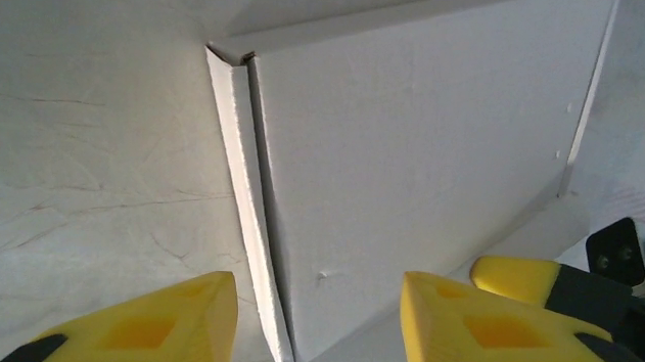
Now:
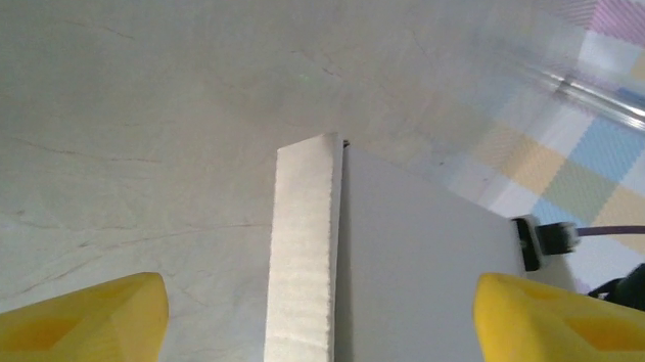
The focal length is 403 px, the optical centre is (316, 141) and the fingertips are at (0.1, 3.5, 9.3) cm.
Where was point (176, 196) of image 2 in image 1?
[145, 151]
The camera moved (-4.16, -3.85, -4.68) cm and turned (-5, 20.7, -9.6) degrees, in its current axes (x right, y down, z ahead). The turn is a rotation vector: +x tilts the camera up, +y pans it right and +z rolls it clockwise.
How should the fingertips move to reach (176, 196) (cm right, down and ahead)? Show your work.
Same point in image 1: (145, 151)
Lens distortion: small
With the camera's turn undone = (145, 151) rotated by (5, -20.7, 9.6) degrees = (-66, 62)
Parallax in x = -66 - 176 = -242 px
Pixels from centre = -66 - 316 = -382 px
Depth = (focal length * move right - pixels from centre * move ahead) / parallax = (403 * (-4.16) - (-382) * (-4.68)) / (-242) = (-1676.48 - 1787.76) / (-242) = -3464.24 / (-242) = 14.3 cm
Right of the camera = (x - centre x) * depth / focal length = (176 - 316) * 14.3 / 403 = -5.0 cm
Down from the camera = (y - centre y) * depth / focal length = (196 - 141) * 14.3 / 403 = 2.0 cm
Offset = (right, down, depth) - fingertips = (-5.0, 2.0, 14.3) - (0.1, 3.5, 9.3) = (-5.1, -1.5, 5.0) cm
Between the fingers? no
